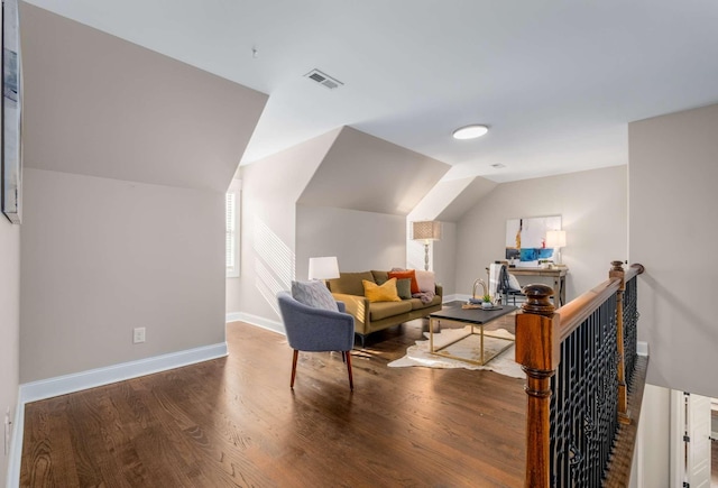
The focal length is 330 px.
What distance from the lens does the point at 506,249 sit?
21.8 feet

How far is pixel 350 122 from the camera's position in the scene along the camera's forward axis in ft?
11.9

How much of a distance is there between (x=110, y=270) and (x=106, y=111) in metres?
1.33

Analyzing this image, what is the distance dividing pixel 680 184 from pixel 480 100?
2210mm

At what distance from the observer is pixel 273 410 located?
7.87 feet

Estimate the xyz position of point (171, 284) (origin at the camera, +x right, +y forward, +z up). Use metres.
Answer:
(-1.85, 3.26, -0.40)

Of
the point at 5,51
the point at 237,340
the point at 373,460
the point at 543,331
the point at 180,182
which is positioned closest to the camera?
the point at 543,331

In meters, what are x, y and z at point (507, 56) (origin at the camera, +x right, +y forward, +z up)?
(1.08, 2.40, 1.36)

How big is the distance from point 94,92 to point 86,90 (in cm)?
4

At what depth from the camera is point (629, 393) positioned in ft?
8.58

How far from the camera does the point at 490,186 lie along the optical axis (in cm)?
681

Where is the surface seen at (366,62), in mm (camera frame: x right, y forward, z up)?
(54, 2451, 1348)

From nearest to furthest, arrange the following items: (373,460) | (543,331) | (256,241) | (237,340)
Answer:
(543,331) → (373,460) → (237,340) → (256,241)

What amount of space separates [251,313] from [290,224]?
1.62 metres

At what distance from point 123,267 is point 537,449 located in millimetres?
3350

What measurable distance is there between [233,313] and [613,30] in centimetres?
539

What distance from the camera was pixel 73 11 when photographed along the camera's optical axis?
191 centimetres

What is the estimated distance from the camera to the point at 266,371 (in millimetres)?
3148

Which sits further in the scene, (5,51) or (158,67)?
(158,67)

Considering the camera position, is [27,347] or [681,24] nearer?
[681,24]

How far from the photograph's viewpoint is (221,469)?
176 cm

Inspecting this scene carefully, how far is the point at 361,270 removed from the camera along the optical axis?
536cm

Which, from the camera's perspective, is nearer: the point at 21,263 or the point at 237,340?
the point at 21,263
